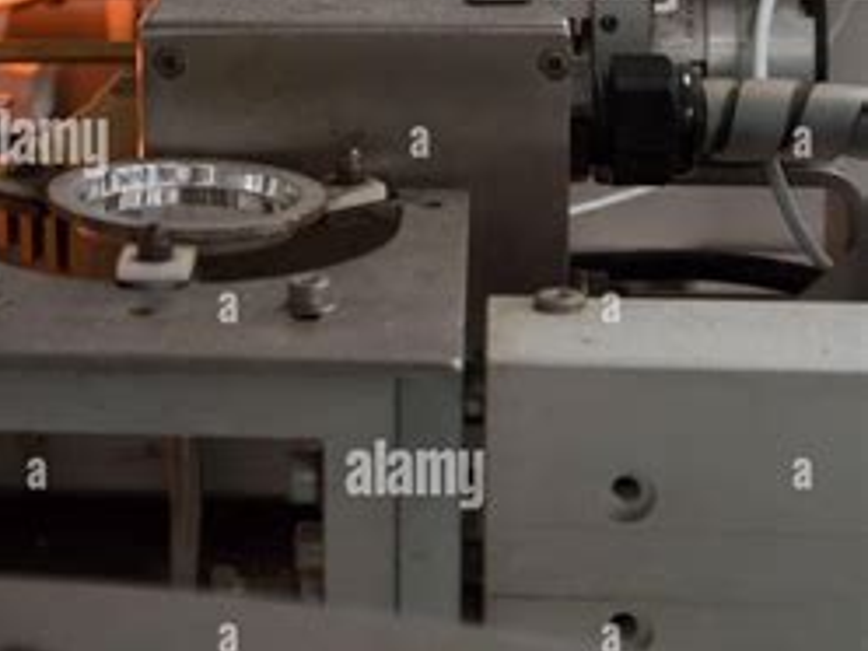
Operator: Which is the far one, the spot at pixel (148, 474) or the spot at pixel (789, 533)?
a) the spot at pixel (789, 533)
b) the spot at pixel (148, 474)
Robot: b
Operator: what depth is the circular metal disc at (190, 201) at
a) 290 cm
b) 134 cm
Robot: b
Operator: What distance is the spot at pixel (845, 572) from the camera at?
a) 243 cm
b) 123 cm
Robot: b
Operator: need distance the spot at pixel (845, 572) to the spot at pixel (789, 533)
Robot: 2 cm.
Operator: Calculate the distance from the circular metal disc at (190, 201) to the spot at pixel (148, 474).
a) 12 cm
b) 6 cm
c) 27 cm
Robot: a
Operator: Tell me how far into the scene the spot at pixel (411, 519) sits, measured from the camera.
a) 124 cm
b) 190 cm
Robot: a
